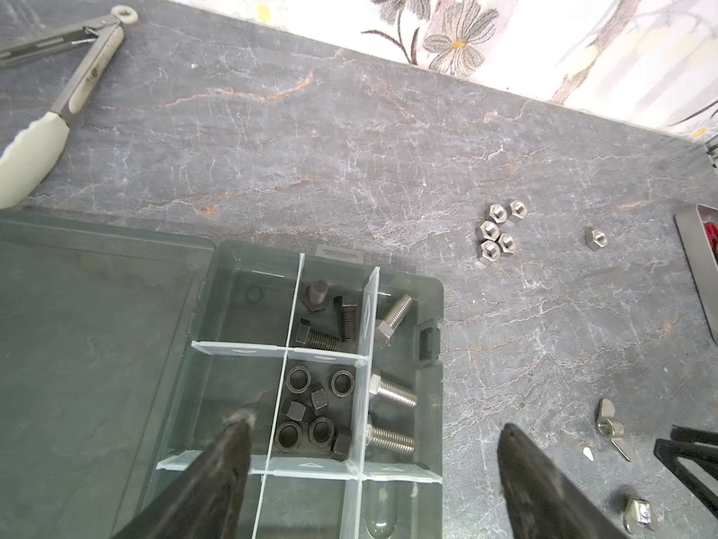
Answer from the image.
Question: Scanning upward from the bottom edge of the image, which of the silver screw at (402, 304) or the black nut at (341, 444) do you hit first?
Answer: The black nut

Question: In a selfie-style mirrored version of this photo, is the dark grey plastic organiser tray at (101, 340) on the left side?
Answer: No

